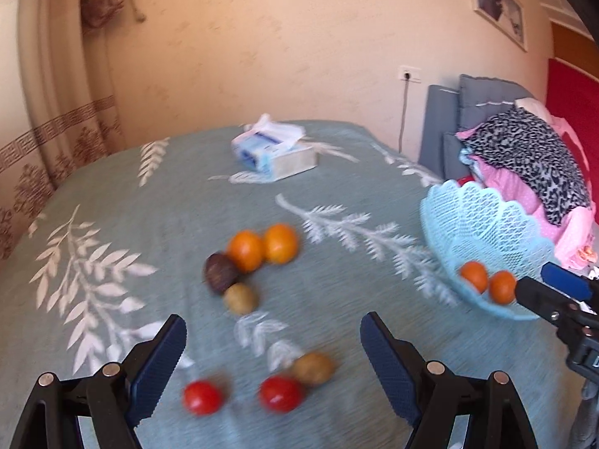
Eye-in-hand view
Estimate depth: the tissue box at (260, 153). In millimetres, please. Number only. 381
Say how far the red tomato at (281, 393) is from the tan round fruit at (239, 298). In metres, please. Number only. 0.09
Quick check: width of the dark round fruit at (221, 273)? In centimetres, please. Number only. 3
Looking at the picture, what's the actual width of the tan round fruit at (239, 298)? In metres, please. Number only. 0.03
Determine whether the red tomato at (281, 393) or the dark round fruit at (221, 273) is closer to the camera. red tomato
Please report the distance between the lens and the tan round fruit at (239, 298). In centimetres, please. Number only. 21
